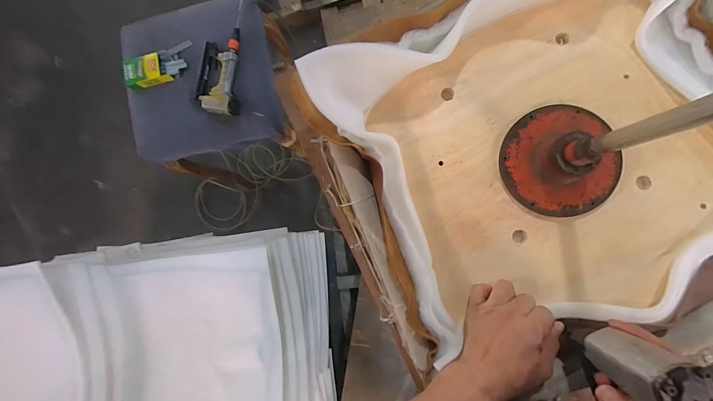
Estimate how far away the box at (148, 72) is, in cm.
89.8
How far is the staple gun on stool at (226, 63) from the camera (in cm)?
88.2
